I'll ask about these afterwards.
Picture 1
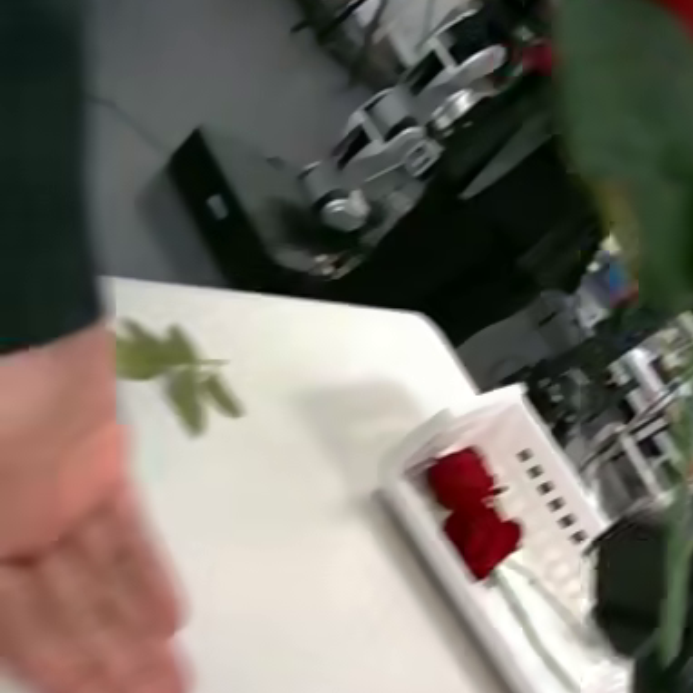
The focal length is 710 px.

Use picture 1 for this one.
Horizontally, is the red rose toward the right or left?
right
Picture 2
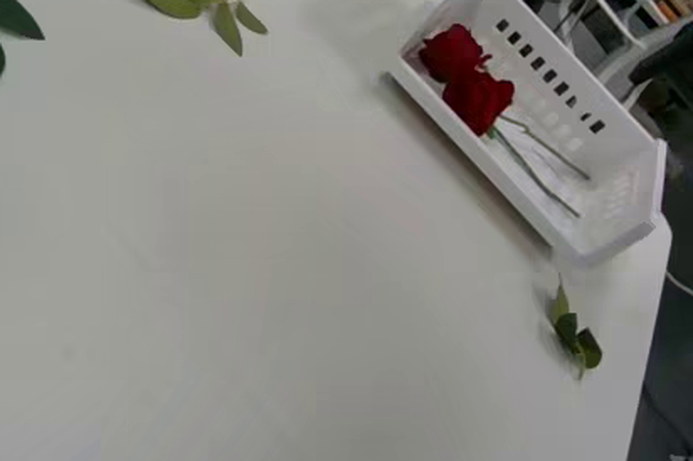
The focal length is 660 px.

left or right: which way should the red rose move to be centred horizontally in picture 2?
left
